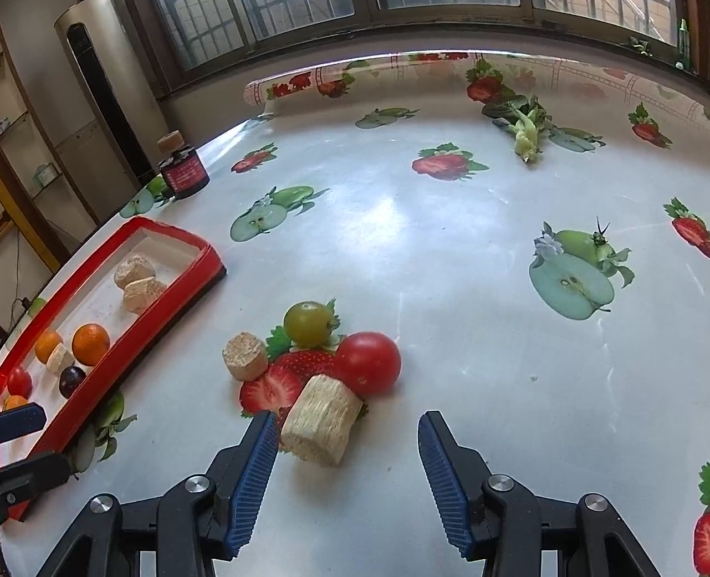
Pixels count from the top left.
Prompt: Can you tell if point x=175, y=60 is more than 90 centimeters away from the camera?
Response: yes

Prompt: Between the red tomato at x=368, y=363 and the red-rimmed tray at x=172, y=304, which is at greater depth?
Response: the red-rimmed tray

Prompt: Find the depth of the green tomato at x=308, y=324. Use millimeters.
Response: about 181 millimeters

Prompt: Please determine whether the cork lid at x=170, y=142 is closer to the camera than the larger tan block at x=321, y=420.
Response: no

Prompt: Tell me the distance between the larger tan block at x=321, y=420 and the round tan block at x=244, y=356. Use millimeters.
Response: about 66 millimeters

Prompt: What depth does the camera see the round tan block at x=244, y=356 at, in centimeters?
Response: about 17.7 centimeters

